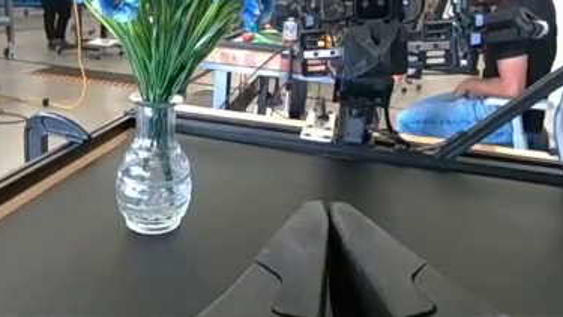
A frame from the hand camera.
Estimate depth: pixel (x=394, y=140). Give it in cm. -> Judging by eye, pixel (x=394, y=140) is 78.4 cm from the camera.
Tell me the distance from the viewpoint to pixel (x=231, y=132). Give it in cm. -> In camera coordinates, pixel (x=231, y=132) has a depth of 77.8 cm.
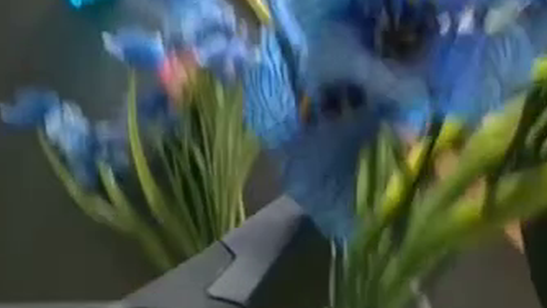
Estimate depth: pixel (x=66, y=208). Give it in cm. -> Judging by eye, pixel (x=66, y=208) is 34.5 cm from the camera.
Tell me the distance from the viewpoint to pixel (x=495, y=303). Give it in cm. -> In camera coordinates, pixel (x=495, y=303) has a depth of 28.2 cm.
